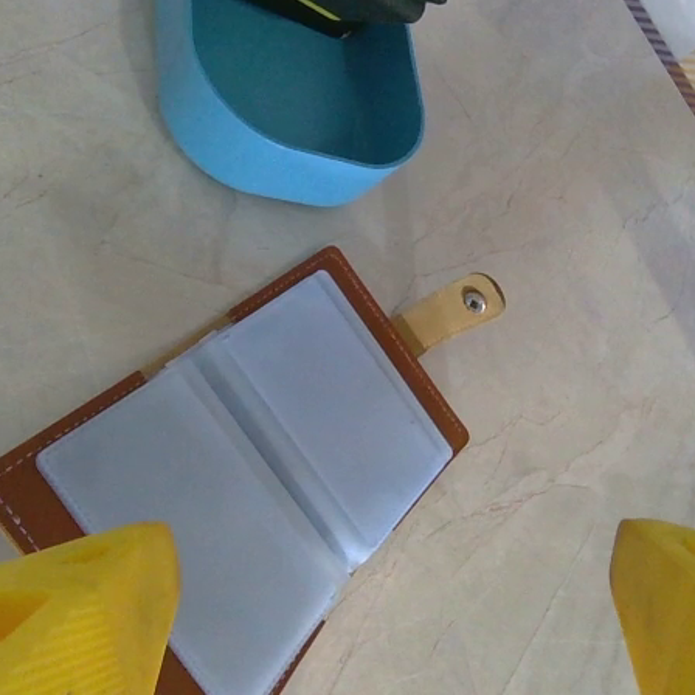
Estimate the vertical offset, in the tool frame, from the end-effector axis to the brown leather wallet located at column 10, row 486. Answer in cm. Down 3 centimetres
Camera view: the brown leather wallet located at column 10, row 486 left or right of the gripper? Left
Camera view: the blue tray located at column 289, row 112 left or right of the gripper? Left
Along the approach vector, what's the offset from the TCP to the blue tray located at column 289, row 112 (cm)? 22 centimetres
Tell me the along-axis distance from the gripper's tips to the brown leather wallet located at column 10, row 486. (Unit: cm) 5 centimetres
